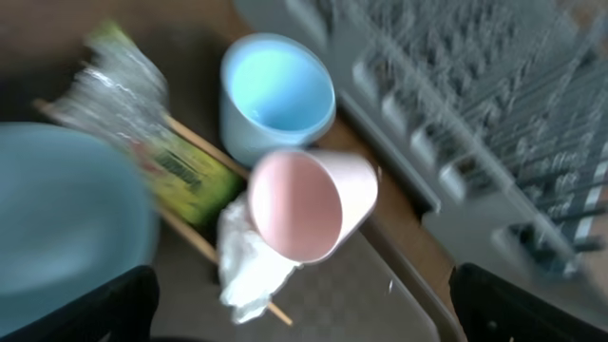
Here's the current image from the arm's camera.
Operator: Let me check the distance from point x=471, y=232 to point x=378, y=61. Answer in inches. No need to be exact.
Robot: 7
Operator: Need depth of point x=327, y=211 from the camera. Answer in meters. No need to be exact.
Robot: 0.20
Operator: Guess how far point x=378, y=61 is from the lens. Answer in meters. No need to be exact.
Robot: 0.26
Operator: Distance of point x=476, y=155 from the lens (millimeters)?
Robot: 243
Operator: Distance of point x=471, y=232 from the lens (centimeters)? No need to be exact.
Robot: 28
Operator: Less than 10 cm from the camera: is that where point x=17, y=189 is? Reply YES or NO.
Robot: NO.
